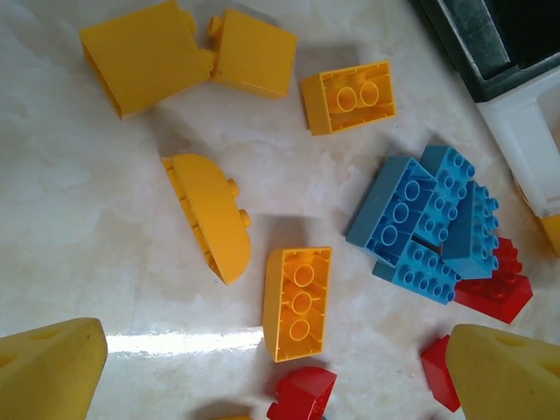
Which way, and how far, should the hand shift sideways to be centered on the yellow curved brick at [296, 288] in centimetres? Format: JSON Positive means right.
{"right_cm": 1.1}
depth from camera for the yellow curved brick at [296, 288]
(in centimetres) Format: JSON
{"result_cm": 19.3}
